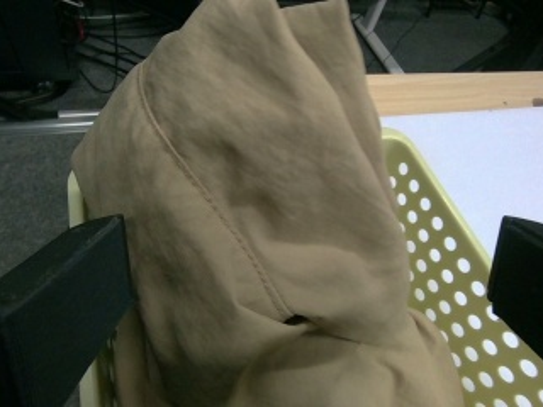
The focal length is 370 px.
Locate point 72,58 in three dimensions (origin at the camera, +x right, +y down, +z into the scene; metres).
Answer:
(-0.668, -0.487, 1.235)

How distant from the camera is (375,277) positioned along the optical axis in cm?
12.5

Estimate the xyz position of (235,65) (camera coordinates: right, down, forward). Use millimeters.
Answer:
(-10, -37, 99)

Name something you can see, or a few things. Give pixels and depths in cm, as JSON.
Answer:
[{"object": "tan cloth", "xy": [257, 221], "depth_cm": 10.5}]

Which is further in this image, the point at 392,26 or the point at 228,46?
the point at 392,26

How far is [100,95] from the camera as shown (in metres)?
1.272

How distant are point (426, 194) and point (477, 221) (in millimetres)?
146

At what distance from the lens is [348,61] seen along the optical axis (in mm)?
98

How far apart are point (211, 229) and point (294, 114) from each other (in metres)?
0.039

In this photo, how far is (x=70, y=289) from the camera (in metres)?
0.066

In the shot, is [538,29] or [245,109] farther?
[538,29]

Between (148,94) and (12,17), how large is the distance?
119.8 centimetres

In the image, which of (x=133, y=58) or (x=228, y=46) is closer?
(x=228, y=46)

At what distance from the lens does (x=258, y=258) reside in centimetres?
10.4

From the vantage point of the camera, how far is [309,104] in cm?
9.3

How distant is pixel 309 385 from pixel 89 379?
0.269ft

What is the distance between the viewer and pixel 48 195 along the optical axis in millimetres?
1038

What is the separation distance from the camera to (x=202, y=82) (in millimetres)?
101
